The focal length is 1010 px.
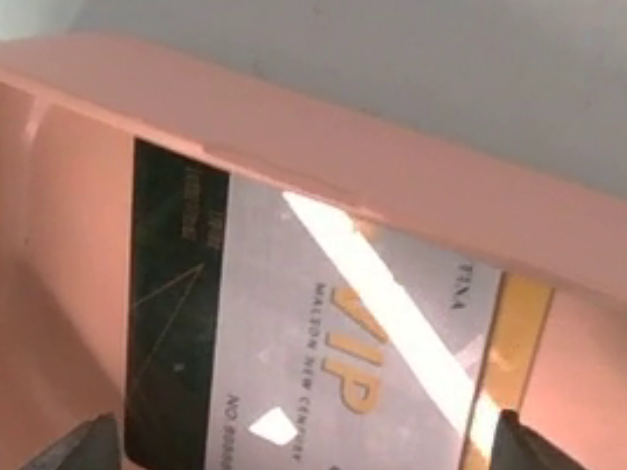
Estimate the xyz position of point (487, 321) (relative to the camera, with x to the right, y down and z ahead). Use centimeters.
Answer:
(3.0, 1.5, 17.1)

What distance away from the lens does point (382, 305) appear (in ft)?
0.59

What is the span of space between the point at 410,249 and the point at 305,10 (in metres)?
0.04

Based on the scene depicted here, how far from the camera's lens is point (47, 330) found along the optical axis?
22.8 cm

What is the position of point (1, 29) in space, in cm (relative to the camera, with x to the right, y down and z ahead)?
(-6.6, -4.3, 21.8)

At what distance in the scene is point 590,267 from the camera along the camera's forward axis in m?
0.12

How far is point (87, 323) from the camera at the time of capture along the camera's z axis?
0.22 m

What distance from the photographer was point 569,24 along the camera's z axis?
0.15 m

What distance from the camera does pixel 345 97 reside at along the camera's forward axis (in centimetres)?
17.9

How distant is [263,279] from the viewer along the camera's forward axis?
0.19 metres

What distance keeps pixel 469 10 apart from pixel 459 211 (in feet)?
0.14

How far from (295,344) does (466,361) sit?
0.117 feet

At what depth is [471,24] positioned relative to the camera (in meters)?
0.16

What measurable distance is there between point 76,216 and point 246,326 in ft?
0.15

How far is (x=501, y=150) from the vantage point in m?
0.17

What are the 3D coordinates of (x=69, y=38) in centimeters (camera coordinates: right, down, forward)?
(-4.5, -3.6, 18.8)

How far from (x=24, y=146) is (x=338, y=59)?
0.08 metres

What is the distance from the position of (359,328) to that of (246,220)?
0.096ft
